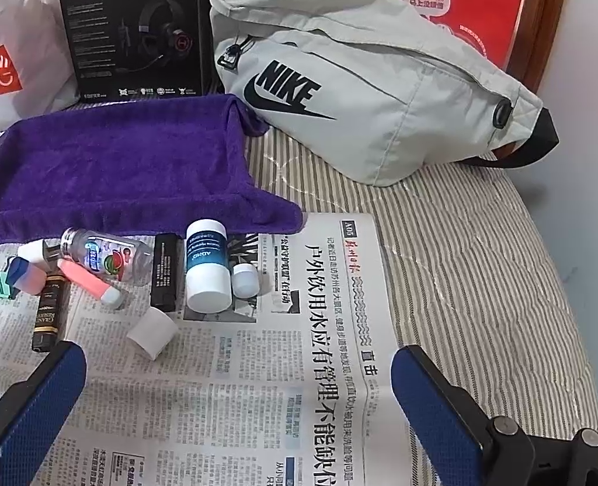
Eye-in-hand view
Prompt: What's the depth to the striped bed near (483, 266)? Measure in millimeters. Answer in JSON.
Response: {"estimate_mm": 360}

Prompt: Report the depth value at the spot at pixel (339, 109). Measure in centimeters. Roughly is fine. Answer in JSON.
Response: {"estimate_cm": 37}

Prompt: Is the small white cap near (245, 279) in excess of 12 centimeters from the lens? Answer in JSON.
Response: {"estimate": true}

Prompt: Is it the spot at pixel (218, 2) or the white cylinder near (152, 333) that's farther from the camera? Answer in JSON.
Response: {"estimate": "spot at pixel (218, 2)"}

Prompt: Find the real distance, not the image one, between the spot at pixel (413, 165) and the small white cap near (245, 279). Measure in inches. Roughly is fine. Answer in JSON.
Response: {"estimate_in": 10}

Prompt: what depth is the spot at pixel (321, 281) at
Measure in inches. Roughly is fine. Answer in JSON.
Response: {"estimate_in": 12}

